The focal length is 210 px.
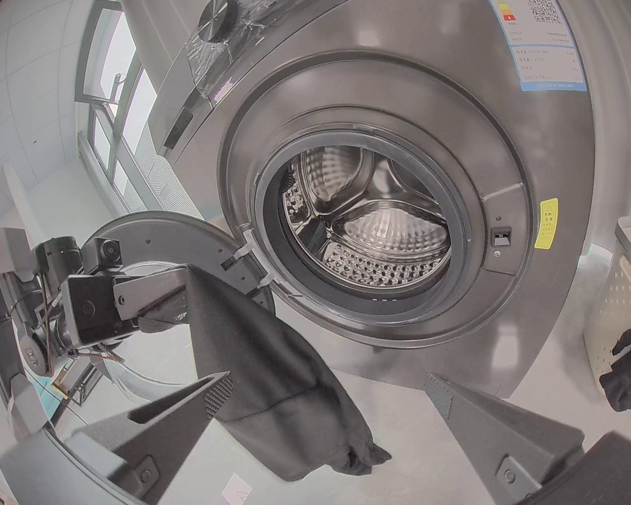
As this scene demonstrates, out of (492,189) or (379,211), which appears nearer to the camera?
(492,189)

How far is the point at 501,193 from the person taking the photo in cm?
14.5

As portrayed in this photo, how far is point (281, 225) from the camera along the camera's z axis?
38.7cm

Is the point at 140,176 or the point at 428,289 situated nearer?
the point at 428,289

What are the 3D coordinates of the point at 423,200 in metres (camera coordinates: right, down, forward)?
(0.254, -0.127, 0.450)

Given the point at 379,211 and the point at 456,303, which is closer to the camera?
the point at 456,303

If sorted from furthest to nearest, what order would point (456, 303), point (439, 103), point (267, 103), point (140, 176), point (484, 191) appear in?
point (140, 176) > point (456, 303) > point (267, 103) > point (484, 191) > point (439, 103)

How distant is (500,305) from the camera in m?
0.198

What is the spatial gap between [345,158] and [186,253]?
0.412 m

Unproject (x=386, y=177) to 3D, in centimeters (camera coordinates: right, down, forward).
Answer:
(16.6, -17.9, 46.2)

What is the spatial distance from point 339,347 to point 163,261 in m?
0.420

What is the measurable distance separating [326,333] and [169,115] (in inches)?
20.51

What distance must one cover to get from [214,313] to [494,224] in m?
0.259

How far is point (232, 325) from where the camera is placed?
0.137 meters

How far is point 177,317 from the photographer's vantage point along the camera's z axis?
5.14 inches

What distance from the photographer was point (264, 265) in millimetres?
409

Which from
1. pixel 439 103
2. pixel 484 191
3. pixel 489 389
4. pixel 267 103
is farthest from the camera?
pixel 489 389

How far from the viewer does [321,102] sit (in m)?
0.182

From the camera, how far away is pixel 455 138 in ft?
0.474

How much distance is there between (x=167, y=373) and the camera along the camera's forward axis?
13.79 inches

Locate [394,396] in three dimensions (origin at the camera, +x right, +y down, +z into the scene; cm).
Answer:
(21.3, 38.4, 45.3)

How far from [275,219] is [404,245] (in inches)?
14.22

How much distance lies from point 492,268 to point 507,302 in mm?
56
